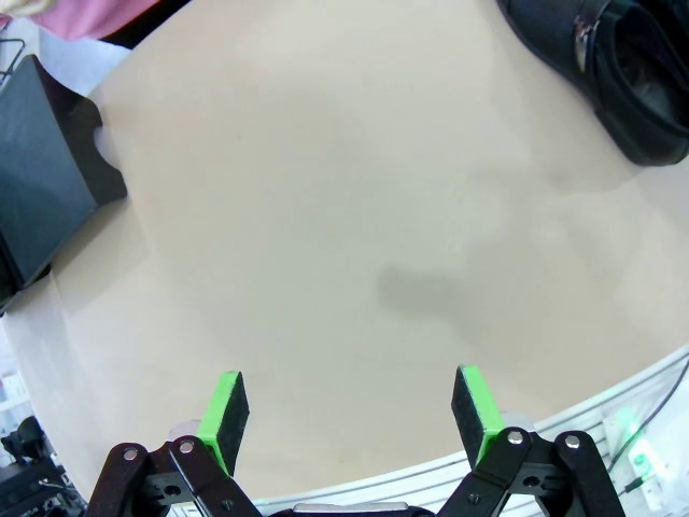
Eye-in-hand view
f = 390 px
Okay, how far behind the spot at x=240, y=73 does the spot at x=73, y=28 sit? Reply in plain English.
About 3.4 inches further away.

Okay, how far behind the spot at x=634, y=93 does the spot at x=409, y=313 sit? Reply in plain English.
About 5.5 inches further away.

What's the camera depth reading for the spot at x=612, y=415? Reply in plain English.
16.5 inches.

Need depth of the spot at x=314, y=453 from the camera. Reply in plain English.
Estimated at 15.4 inches.

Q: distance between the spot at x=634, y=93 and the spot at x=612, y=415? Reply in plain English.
Estimated: 16.5 inches.

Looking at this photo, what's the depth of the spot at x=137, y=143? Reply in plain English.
Its depth is about 16.4 inches.

